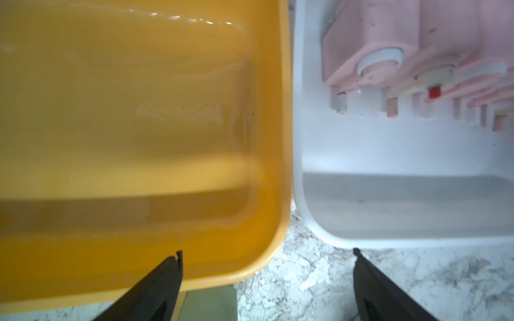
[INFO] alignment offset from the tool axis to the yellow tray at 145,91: 119mm left and 67mm up
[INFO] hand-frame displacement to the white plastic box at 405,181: 183mm right, 35mm down and 133mm forward
